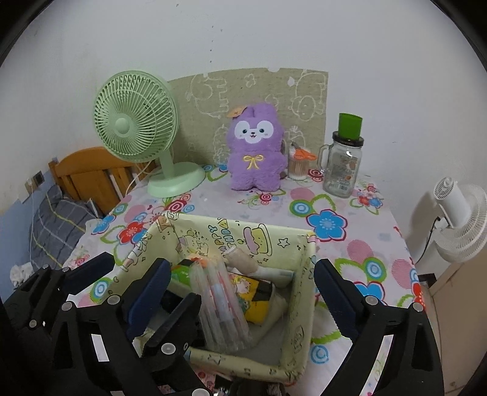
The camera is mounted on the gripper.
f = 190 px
- Suppose the planner mirrors the frame horizontally. Which side, left or right, holds the green lid?
- left
- To put a marker next to the purple plush bunny on the side farthest from the green lid, should it go on the left or right of the purple plush bunny in the photo?
- left
- If a gripper carried one of them right in front of its camera, which would leave less of the scene visible, the purple plush bunny or the green lid?
- the purple plush bunny
- Is the purple plush bunny more likely than the green lid to fit entirely within the robot hand?
- no
